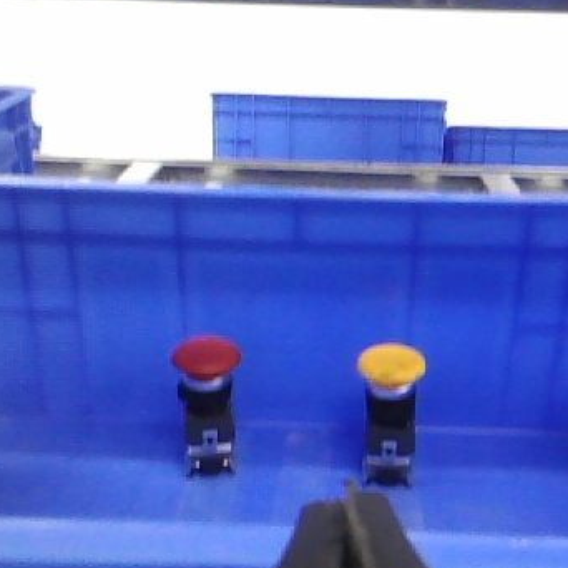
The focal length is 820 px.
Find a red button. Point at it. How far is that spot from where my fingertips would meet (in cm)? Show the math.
Where the fingertips would meet: at (351, 558), depth ≈ 11.7 cm
Red button: at (208, 357), depth ≈ 46.1 cm
Forward = object depth - fingertip depth = 46.1 - 11.7 = 34.4 cm
Right of the fingertips ≈ -7.2 cm
Down from the fingertips ≈ -1.9 cm
Total distance = √(forward² + right² + down²) = √(34.4² + (-7.2)² + (-1.9)²) = 35.2 cm
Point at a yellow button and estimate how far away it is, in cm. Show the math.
Position in the image: (392, 366)
Opposite edges: (357, 365), (426, 365)
Size in the image = 426 - 357 = 69 px
True size ≈ 3.8 cm
Depth = focal length · true size / size in the image = 820 · 3.8 / 69 = 45.2 cm
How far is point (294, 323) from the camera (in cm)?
50.3
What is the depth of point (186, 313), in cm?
50.0
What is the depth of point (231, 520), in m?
0.456
